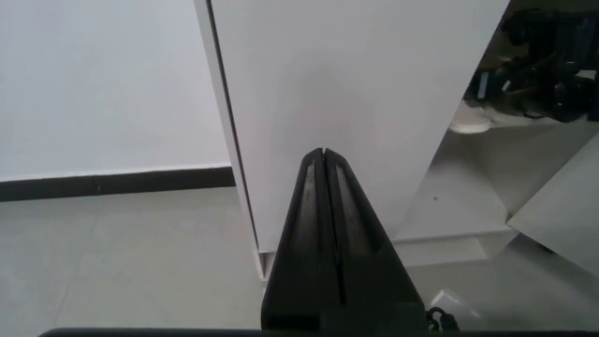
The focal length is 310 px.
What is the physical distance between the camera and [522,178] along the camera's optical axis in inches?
16.88

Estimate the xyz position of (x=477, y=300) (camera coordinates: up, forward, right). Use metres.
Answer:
(-0.211, 0.500, 0.304)

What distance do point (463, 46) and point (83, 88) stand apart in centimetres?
48.5

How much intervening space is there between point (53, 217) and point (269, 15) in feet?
1.992

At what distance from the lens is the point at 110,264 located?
0.517 meters

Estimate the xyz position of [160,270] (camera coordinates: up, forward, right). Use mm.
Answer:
(-163, 513, -230)

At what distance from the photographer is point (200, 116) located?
48.6 centimetres

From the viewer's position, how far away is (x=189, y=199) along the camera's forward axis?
1.917ft

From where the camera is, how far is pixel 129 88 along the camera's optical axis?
1.453 feet

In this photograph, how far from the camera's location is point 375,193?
1.090ft

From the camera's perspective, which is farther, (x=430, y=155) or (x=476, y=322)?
(x=476, y=322)

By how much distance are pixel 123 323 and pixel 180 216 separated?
0.619ft

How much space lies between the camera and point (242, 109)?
230mm

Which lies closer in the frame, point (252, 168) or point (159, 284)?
point (252, 168)

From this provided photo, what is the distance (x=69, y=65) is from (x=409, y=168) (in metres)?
0.462

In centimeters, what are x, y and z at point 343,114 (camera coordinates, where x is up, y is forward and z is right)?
(4.7, 24.3, 3.7)

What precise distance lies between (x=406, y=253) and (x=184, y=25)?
19.53 inches

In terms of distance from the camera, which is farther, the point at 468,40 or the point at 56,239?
the point at 56,239

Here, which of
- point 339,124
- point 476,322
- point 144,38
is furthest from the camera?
point 476,322

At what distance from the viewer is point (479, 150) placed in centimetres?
51.6

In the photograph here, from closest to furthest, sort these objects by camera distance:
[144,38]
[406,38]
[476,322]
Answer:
[406,38], [144,38], [476,322]

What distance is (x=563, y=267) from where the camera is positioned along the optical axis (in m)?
0.536
